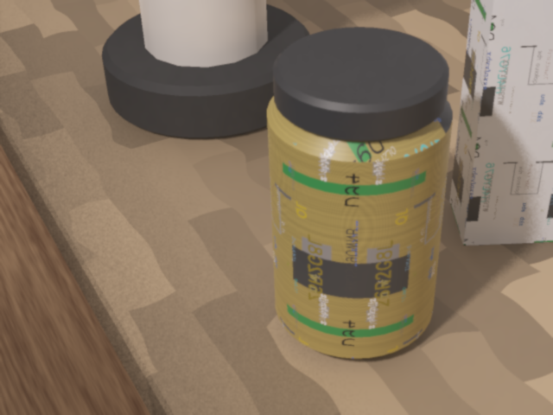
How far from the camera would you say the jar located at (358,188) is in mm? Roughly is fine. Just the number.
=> 308
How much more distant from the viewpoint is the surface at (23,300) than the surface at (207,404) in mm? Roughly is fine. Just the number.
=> 990
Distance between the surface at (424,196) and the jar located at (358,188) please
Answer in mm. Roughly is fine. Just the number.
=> 29
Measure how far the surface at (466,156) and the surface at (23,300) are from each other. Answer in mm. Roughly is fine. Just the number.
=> 1058
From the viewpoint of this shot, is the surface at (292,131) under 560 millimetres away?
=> yes
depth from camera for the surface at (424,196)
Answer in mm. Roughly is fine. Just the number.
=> 321
